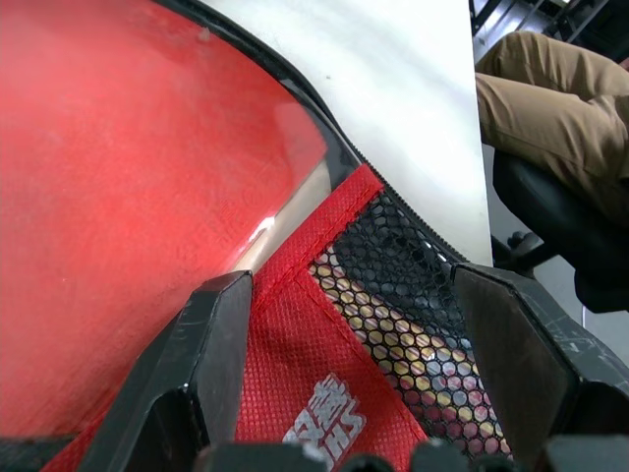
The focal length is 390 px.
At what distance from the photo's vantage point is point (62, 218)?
95mm

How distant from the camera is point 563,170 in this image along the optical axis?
694 mm

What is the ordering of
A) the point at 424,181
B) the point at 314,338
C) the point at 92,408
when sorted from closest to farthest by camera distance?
the point at 92,408, the point at 314,338, the point at 424,181

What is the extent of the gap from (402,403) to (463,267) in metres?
0.04

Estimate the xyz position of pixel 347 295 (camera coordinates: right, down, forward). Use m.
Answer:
(0.010, 0.017, 0.116)

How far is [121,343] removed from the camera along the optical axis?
3.48 inches

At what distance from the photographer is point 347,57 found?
201 millimetres

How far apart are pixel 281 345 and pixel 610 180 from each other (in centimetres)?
78.4

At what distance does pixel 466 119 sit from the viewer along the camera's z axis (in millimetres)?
218

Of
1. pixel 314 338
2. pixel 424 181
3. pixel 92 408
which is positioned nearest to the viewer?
pixel 92 408

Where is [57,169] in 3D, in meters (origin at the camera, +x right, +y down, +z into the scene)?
(-0.067, -0.018, 0.099)

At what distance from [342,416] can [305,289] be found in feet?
0.12

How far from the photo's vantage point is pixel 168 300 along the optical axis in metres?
0.10

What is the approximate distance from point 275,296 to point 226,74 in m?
0.09

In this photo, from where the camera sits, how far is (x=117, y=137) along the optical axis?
111mm

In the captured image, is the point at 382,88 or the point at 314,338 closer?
the point at 314,338

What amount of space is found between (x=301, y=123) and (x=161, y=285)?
3.19 inches

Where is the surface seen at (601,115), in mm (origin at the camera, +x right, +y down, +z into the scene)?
(515, -220, 682)

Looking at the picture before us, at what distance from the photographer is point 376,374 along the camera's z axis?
0.11 meters

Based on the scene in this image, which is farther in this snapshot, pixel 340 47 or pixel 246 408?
pixel 340 47

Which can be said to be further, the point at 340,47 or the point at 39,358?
the point at 340,47

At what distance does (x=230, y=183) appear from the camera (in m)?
0.12

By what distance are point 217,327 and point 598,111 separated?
84.9 cm
